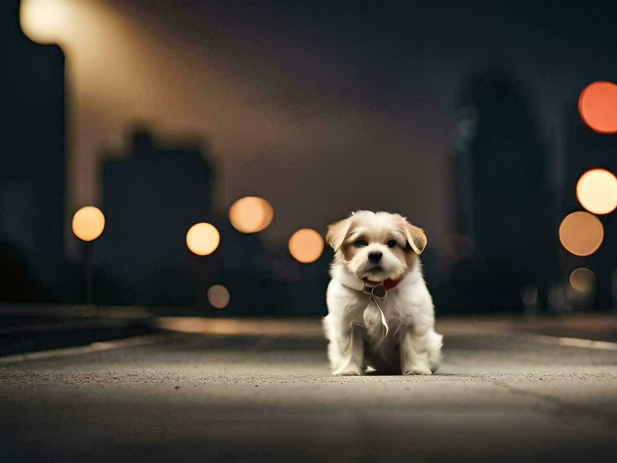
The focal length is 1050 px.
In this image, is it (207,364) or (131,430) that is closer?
(131,430)

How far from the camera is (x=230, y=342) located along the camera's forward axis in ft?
75.1

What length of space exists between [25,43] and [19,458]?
2979 inches

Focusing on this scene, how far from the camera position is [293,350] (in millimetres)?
19130

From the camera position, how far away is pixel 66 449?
5773mm

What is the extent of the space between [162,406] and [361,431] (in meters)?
1.90

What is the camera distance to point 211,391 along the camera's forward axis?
28.5ft

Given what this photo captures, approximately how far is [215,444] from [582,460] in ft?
6.56

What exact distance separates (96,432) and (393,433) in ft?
5.86

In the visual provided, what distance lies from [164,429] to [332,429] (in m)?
1.03

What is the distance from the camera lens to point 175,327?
33.0 metres

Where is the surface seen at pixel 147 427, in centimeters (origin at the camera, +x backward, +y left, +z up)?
(-654, 100, -122)

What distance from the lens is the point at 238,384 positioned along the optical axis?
945 cm

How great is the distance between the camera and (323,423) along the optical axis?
6.72 metres

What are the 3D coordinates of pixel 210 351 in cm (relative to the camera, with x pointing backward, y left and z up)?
(-1854, 173, -212)

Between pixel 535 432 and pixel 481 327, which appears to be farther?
pixel 481 327

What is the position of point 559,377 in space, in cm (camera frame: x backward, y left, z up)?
(-1001, -241, -140)

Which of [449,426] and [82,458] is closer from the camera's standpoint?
[82,458]

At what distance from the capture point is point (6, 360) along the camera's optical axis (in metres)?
14.5

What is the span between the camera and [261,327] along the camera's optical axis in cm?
3427

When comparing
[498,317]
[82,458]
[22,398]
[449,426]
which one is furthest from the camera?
[498,317]

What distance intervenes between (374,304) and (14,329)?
17.6 m

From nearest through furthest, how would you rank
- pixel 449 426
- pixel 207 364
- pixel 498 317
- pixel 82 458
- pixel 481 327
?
pixel 82 458 < pixel 449 426 < pixel 207 364 < pixel 481 327 < pixel 498 317
